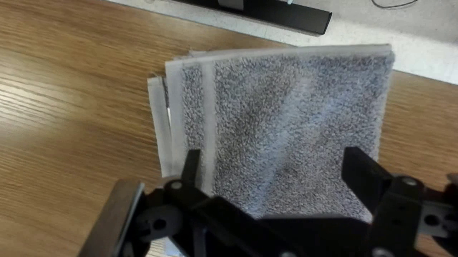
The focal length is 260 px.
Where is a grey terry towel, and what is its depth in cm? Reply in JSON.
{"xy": [272, 106], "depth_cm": 21.2}
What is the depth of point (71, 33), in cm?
22.4
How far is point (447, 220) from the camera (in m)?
0.11
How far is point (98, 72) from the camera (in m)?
0.23
